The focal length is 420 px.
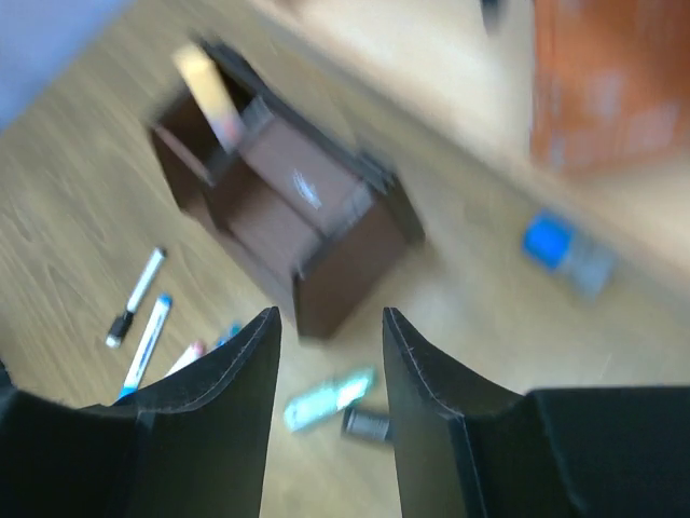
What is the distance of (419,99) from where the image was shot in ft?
1.16

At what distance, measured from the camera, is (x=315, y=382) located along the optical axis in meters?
0.37

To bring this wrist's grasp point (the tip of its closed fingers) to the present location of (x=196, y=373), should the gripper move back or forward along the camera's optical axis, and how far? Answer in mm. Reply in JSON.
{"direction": "back", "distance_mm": 60}

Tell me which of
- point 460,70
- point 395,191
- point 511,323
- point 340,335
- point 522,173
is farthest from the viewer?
point 460,70

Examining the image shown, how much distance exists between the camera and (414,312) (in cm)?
36.3

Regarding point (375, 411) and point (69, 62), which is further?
point (69, 62)

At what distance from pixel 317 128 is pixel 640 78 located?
176 mm

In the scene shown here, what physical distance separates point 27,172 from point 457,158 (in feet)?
1.79

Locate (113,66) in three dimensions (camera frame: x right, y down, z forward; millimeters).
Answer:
(-309, -257, 553)

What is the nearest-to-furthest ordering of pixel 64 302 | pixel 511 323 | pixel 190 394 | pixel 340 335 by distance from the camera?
pixel 190 394 < pixel 511 323 < pixel 340 335 < pixel 64 302

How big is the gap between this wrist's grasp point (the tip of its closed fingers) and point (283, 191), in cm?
14.9

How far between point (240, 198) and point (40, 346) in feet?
1.08

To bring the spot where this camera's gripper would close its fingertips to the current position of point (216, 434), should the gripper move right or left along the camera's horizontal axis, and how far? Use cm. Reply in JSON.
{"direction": "left", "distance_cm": 1.7}

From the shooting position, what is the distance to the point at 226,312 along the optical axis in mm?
413

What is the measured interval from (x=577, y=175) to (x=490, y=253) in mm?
95

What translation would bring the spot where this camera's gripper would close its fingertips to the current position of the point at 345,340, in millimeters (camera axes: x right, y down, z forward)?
(4, 50, 225)

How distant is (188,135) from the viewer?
0.34 metres

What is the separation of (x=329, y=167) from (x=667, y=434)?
0.25 m

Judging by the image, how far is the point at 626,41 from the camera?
190mm

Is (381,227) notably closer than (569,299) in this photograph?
Yes

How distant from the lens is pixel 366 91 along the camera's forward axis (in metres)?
0.40

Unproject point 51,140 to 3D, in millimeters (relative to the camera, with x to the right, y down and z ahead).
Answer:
(-390, -158, 550)

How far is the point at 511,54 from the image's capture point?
0.39m

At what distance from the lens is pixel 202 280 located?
43.1 centimetres

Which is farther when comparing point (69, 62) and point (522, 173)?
point (69, 62)

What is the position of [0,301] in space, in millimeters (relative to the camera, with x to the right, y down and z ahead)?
(-418, 48, 502)

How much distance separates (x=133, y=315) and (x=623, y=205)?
0.47m
